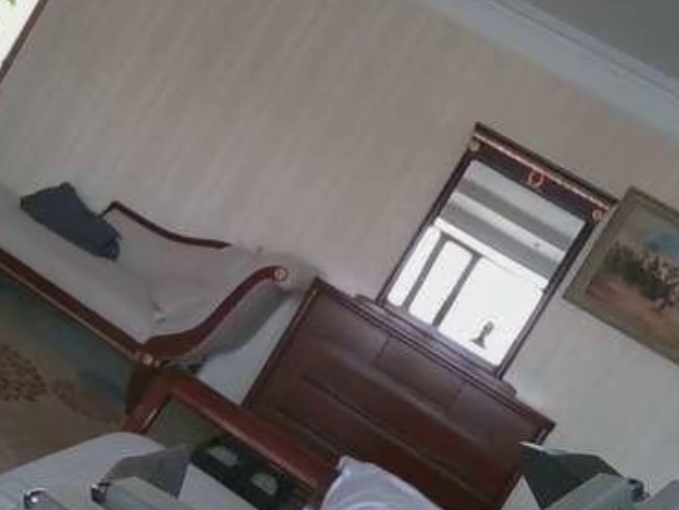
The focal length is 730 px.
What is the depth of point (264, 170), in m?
3.594
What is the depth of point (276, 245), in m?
3.568
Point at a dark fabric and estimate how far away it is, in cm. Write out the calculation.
Pixel: (57, 208)
Endpoints: (36, 192), (119, 244)
Apparent span = sqrt((119 - 36)^2 + (244 - 192)^2) = 98 px
Actual span: about 44.5 cm
Depth = focal length * actual span / apparent span = 730 * 44.5 / 98 = 331.5 cm
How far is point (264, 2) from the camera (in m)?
3.616
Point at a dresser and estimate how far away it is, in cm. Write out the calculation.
Pixel: (356, 383)
Endpoints: (281, 341), (516, 479)
Apparent span = sqrt((516 - 281)^2 + (479 - 341)^2) = 273 px
Actual span: about 111.0 cm
Depth = focal length * actual span / apparent span = 730 * 111.0 / 273 = 296.8 cm
